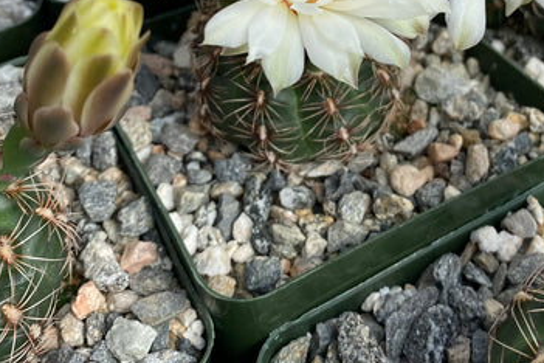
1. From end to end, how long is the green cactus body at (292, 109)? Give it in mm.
~40 millimeters
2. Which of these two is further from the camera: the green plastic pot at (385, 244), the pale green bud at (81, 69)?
the green plastic pot
